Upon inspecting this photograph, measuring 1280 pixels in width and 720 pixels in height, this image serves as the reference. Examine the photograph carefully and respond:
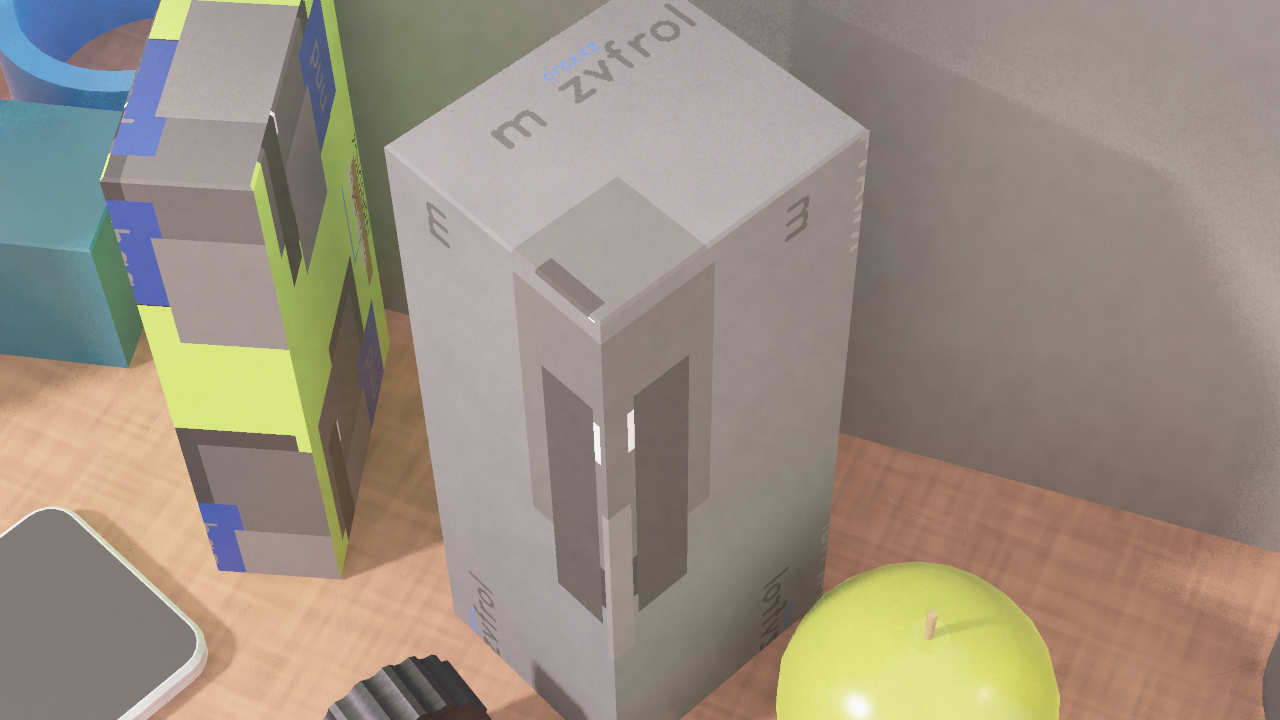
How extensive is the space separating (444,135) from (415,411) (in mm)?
205

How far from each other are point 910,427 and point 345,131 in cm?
18.4

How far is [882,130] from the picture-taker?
0.55m

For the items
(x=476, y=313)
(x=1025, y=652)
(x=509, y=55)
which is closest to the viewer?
(x=476, y=313)

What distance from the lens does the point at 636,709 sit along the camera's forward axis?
564 millimetres

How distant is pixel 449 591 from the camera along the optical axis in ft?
2.03

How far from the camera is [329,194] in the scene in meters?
0.57

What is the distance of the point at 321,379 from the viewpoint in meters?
0.58

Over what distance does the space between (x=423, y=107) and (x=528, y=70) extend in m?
0.13

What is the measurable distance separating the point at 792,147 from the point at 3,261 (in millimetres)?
278

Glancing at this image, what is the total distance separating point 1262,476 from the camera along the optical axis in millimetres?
599

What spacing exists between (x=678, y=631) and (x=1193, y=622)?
0.15 meters

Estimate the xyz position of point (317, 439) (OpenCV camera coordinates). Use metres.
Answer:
(-0.085, 0.021, 0.576)

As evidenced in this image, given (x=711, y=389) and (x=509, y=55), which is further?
(x=509, y=55)

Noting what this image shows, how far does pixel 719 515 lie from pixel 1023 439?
0.13 m

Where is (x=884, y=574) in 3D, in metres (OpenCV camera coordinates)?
(0.062, 0.054, 0.550)

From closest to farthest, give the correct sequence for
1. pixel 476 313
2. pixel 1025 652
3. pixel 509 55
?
pixel 476 313, pixel 1025 652, pixel 509 55

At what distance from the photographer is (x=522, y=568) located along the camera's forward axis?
54.8cm

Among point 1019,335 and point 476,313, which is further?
point 1019,335

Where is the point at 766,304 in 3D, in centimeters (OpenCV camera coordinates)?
(2.8, -1.2, 47.9)

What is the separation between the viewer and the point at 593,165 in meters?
0.46

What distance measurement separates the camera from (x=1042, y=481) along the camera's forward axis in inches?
24.98
